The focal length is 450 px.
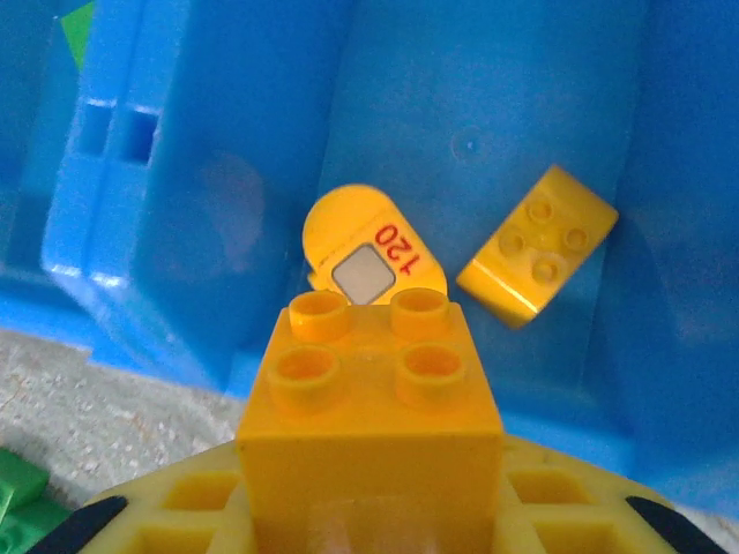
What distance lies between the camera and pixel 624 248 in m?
0.167

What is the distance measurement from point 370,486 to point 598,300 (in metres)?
0.154

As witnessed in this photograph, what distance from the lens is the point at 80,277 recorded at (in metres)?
0.095

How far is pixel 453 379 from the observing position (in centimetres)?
5.6

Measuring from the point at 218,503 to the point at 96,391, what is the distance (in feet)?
0.600

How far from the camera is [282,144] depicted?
0.160 meters

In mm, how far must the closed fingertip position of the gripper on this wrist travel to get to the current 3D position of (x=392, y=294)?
76

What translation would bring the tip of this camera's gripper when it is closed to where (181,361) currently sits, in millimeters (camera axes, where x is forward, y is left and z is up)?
(36, 56, 11)

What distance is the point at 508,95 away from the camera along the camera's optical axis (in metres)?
0.192

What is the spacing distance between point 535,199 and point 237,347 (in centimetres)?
12.2

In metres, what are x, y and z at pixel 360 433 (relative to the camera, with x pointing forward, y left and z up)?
(0.053, 0.001, -0.018)

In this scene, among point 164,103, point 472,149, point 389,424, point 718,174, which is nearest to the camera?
point 389,424

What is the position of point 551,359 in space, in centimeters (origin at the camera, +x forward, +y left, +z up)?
(18.5, -7.4, -3.4)

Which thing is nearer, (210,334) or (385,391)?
(385,391)

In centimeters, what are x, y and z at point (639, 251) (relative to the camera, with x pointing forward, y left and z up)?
(15.6, -9.3, 0.9)

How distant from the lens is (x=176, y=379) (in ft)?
0.475

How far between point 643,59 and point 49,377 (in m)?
0.307

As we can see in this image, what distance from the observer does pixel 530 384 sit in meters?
0.185

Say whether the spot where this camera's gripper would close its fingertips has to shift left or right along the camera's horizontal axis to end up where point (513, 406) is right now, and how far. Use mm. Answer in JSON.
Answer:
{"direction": "right", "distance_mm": 45}

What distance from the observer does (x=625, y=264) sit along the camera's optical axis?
0.164 metres

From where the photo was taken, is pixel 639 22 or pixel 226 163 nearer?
pixel 226 163

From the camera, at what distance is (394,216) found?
0.165 meters

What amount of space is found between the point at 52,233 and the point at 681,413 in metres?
0.154

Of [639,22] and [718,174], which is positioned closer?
[718,174]

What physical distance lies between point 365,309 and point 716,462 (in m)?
0.085

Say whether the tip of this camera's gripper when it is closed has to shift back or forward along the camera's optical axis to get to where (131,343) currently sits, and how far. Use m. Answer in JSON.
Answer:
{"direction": "forward", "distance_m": 0.029}

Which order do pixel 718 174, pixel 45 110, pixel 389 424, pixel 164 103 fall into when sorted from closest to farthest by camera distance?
pixel 389 424
pixel 164 103
pixel 718 174
pixel 45 110
